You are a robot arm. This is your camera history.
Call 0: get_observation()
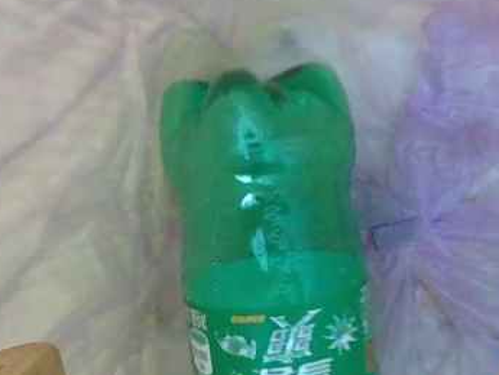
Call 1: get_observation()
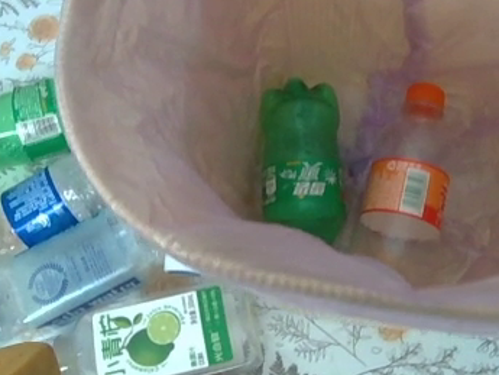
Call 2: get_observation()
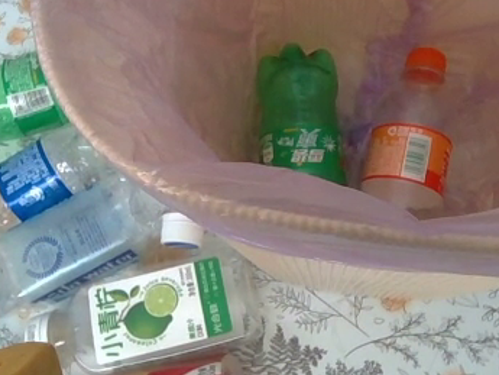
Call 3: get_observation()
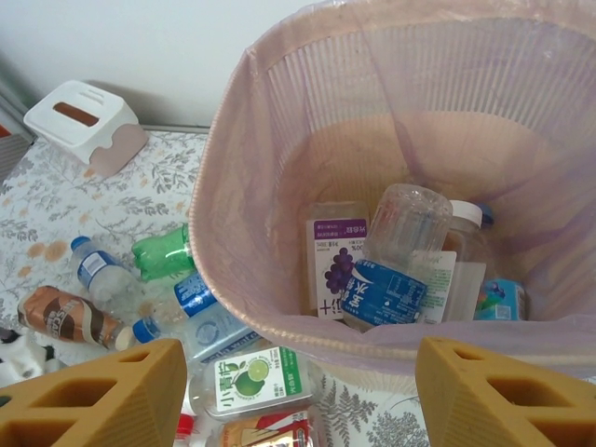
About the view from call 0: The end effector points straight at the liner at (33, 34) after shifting 50 mm to the left and 45 mm up.
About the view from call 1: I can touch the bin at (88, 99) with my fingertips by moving 59 mm to the left, 13 mm up and 95 mm forward.
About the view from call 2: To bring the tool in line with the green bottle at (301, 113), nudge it right.
